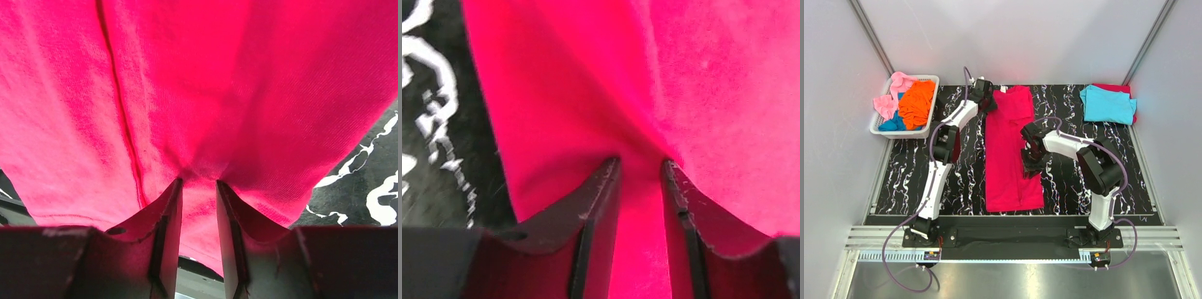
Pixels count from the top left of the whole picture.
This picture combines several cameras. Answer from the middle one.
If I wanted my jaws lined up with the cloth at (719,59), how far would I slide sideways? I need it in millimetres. right 32mm
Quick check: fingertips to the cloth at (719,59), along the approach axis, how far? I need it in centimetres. roughly 3.6cm
